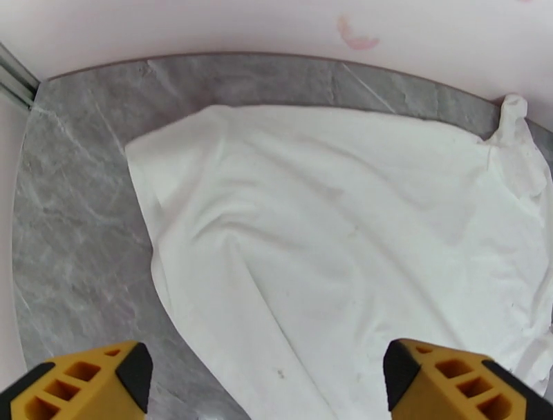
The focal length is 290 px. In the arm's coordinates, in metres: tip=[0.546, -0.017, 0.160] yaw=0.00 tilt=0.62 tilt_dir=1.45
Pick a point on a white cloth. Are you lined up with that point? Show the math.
White cloth: pixel (317, 235)
Going straight down, the gripper lands at: (254, 298)
Error right in the image ≈ 0.053 m
Error up in the image ≈ 0.054 m
Image right, in the arm's axes = (cos(yaw), sin(yaw)) = (cos(0.00), sin(0.00)) = (1.000, 0.000)
Image up, in the arm's axes = (-sin(yaw), cos(yaw)) = (0.000, 1.000)
Move = error right * image right + error up * image up = 0.053 * (1.000, 0.000) + 0.054 * (0.000, 1.000) = (0.053, 0.054) m
New position = tip + move = (0.546, -0.017) + (0.053, 0.054) = (0.599, 0.037) m
Length of the move = sqrt(0.053^2 + 0.054^2) = 0.076 m
Lined up (within 0.02 m)? 0.076 >= 0.02, so no
